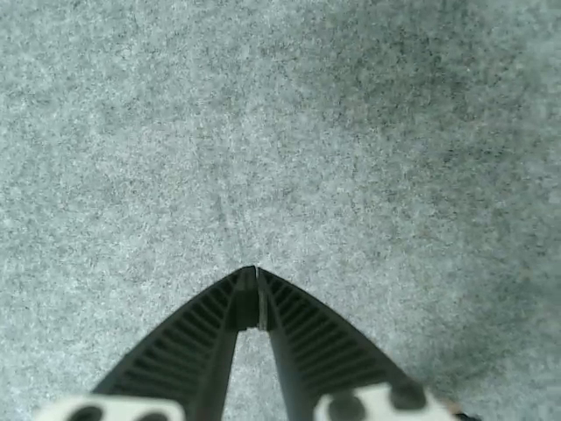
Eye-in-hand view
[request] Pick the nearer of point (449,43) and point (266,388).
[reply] point (449,43)
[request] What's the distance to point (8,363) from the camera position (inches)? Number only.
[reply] 10.8
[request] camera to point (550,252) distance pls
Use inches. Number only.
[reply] 8.9
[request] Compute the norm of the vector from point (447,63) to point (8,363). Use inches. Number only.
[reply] 13.4
